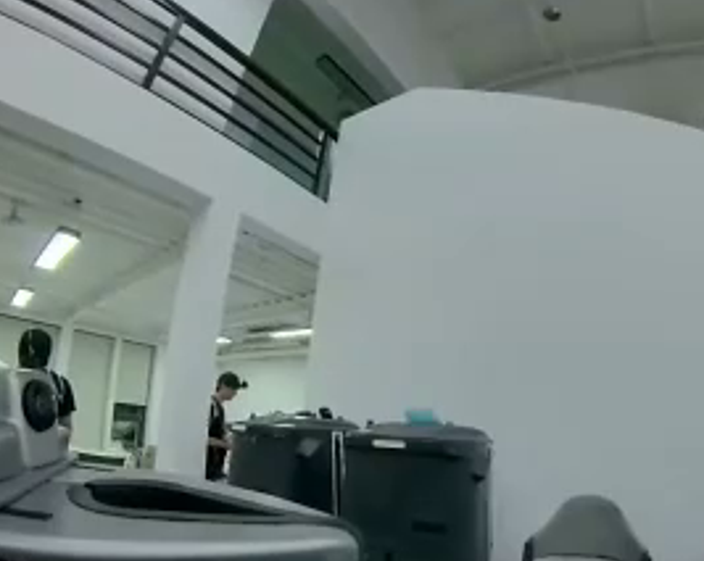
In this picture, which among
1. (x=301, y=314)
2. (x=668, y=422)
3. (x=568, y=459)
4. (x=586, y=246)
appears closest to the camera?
(x=668, y=422)

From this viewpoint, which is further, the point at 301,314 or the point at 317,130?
the point at 301,314

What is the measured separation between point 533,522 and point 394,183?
2.519 m

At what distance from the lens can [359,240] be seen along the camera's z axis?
313.2 centimetres

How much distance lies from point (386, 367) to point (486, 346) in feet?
2.329

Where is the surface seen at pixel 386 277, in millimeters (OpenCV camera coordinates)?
(236, -23, 2817)

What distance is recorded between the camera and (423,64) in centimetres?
529.5

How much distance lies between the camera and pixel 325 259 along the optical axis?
131.37 inches

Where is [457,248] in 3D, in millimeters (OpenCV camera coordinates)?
(657, -215, 2503)

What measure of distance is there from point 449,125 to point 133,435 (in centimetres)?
658.9

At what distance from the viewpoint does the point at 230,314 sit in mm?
6120

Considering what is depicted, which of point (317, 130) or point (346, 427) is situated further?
point (317, 130)

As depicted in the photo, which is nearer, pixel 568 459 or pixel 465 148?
pixel 568 459

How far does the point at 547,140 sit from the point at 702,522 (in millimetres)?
2311

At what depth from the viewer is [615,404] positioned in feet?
5.191

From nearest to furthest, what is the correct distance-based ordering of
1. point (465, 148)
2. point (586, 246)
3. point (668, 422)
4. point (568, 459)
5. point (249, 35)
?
point (668, 422) < point (568, 459) < point (586, 246) < point (465, 148) < point (249, 35)

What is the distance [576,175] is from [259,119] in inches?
93.58

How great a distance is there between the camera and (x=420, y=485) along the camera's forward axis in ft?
4.213

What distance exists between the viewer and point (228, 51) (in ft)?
9.966

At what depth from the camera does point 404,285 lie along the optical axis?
268.4cm

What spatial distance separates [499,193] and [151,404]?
6506 mm

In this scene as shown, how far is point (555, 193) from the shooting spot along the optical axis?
219.1 centimetres

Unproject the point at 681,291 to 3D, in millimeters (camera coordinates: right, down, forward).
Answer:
(1575, -36, 1564)
